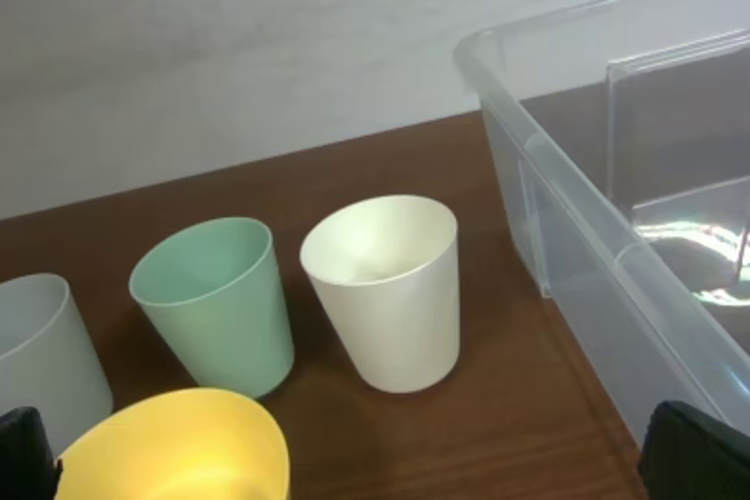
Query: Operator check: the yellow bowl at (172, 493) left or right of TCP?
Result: Left for the yellow bowl.
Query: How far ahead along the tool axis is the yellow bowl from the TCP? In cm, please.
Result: About 13.7 cm.
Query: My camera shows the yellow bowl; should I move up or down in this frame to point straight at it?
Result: Needs to go down.
